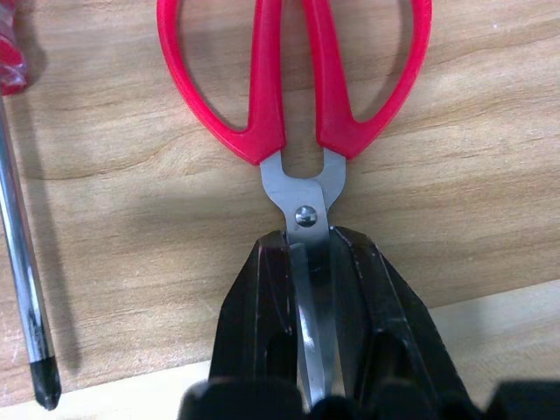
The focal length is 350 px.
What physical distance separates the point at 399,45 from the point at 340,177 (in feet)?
0.174

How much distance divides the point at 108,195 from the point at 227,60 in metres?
0.058

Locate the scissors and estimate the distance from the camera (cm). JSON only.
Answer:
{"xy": [332, 101], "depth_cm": 10.5}

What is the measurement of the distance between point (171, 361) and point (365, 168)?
8.4 centimetres

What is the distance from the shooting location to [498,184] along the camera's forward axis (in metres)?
0.113

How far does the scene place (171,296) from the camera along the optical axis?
0.104 meters

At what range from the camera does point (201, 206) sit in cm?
10.7

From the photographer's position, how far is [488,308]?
0.108 meters

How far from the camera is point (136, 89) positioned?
11.1cm

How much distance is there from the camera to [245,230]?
0.107m

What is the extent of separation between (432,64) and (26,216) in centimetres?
14.0

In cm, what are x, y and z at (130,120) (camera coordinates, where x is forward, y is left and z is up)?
(11.0, 4.8, 2.9)

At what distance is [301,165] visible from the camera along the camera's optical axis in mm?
109

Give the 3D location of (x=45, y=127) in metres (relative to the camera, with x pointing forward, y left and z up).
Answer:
(0.109, 0.075, 0.027)

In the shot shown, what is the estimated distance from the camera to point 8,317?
9.9 centimetres
